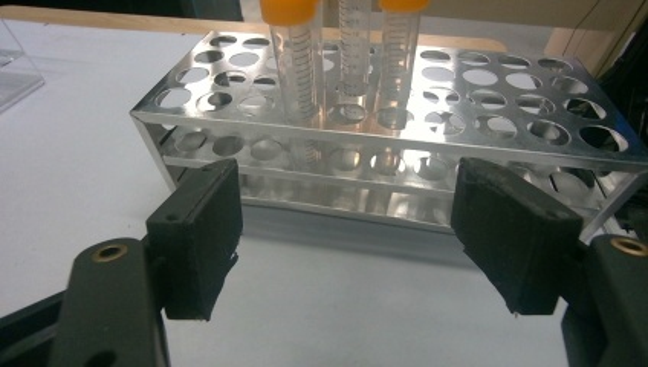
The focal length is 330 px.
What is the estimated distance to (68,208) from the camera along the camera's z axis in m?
0.219

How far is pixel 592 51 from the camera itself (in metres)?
1.413

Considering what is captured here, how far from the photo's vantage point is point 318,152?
0.574ft

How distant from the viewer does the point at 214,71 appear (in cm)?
19.5

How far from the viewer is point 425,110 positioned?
166 mm

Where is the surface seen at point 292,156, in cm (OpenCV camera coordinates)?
(-1.6, -1.4, 17.4)

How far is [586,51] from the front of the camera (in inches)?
56.33

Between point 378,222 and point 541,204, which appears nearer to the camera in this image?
point 541,204

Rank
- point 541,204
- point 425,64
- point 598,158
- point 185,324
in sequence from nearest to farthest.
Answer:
point 541,204 → point 598,158 → point 185,324 → point 425,64

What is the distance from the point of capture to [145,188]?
0.232 meters

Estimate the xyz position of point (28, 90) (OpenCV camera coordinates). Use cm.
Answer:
(-28.6, -8.9, 31.9)

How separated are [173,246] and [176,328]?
12.0 cm

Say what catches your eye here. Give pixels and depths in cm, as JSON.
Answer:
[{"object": "tubes", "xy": [295, 52], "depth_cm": 13.7}, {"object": "metal rack", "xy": [382, 144], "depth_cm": 15.6}]

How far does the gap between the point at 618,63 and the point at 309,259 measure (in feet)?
4.337

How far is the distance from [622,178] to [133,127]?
1.080 ft

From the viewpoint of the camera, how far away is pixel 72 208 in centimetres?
21.9

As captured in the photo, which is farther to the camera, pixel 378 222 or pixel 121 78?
pixel 121 78

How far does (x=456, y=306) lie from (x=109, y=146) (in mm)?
275
